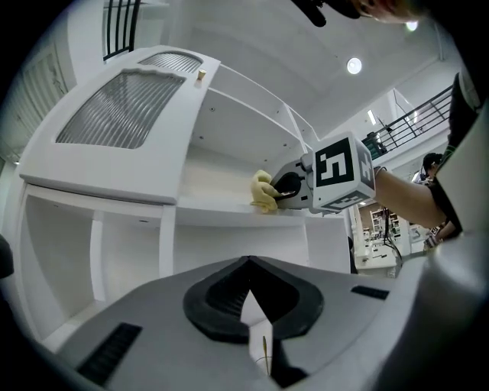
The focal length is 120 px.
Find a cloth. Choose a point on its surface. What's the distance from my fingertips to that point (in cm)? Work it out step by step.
Where the fingertips would meet: at (254, 250), depth ≈ 11.0 cm
Cloth: at (263, 192), depth ≈ 21.5 cm
Ahead = object depth - fingertip depth = 21.5 - 11.0 = 10.5 cm
Right of the fingertips ≈ 2.5 cm
Down from the fingertips ≈ -6.3 cm
Total distance = √(ahead² + right² + down²) = √(10.5² + 2.5² + (-6.3)²) = 12.5 cm
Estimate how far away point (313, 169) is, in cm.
14.4
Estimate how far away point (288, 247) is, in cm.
56.6
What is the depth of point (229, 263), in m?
0.093
